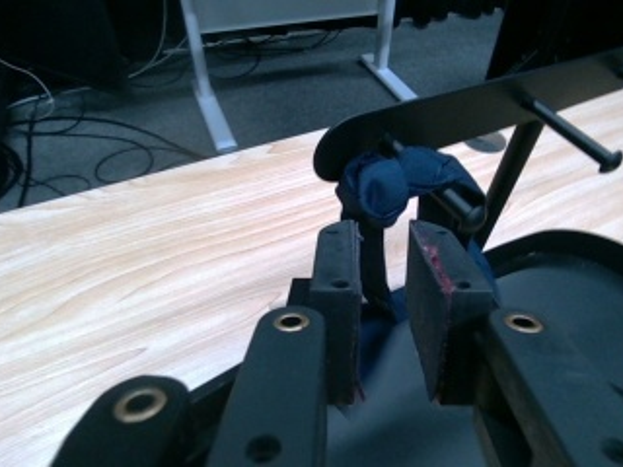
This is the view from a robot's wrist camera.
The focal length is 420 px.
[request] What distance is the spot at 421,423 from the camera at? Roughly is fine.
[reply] The depth is 25 cm.
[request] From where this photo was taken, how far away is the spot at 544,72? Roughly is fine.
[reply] The depth is 15 cm.
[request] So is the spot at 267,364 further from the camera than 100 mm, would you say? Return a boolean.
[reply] False
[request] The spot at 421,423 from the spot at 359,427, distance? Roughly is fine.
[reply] Approximately 4 cm.
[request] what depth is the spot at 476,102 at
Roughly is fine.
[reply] That's 14 cm.
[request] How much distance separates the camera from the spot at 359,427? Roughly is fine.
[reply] 25 cm.
